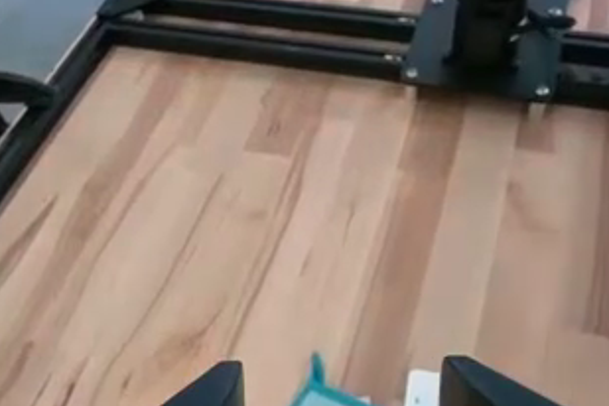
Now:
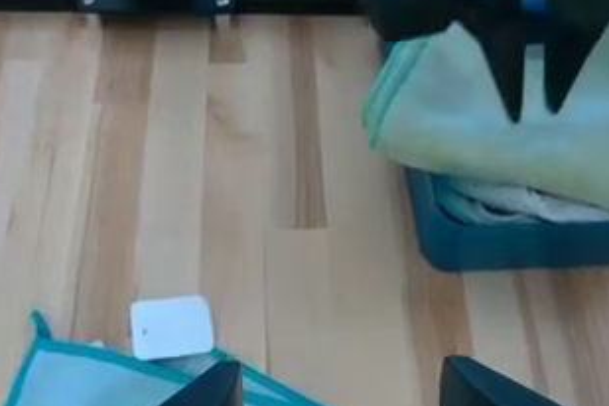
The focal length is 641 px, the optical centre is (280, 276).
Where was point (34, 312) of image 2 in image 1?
[314, 354]
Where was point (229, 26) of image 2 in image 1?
[542, 115]
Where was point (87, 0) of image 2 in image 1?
[410, 73]
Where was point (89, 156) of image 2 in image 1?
[385, 219]
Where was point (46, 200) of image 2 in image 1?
[339, 252]
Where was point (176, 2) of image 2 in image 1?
[493, 86]
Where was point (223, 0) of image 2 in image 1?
[543, 90]
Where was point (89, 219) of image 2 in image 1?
[376, 279]
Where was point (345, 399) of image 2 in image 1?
out of view
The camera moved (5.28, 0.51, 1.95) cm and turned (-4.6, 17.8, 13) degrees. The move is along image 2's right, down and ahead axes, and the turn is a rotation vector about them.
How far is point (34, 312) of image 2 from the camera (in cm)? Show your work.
Same point in image 1: (314, 354)
Lens distortion: small
With the camera's turn undone = (314, 354) rotated by (4.6, -17.8, -13) degrees = (125, 317)
Shift in x = 125 − 34 = 91 px
Pixels from centre = 125 − 280 = -155 px
Depth = (focal length × move right − pixels from centre × move ahead) / shift = (641 × 5.28 − (-155) × 1.95) / 91 = (3384.48 − (-302.25)) / 91 = 3686.73 / 91 = 40.5 cm
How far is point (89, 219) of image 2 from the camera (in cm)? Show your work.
Same point in image 1: (376, 279)
Lens distortion: small
With the camera's turn undone = (376, 279) rotated by (4.6, -17.8, -13) degrees = (169, 228)
Shift in x = 169 − 89 = 80 px
Pixels from centre = 169 − 280 = -111 px
Depth = (focal length × move right − pixels from centre × move ahead) / shift = (641 × 5.28 − (-111) × 1.95) / 80 = (3384.48 − (-216.45)) / 80 = 3600.93 / 80 = 45.0 cm
